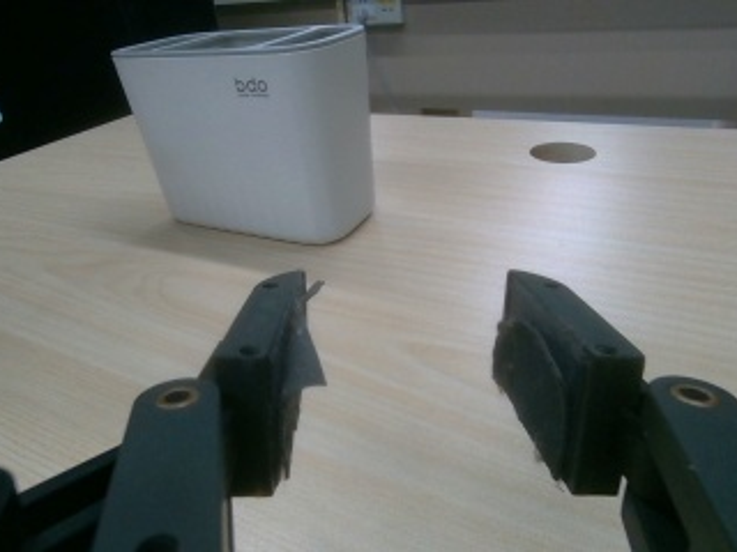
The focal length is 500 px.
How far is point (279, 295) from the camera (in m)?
0.09
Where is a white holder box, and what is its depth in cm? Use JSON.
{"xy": [247, 97], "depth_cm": 25.9}
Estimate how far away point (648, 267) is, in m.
0.25
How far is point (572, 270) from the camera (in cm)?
25.6
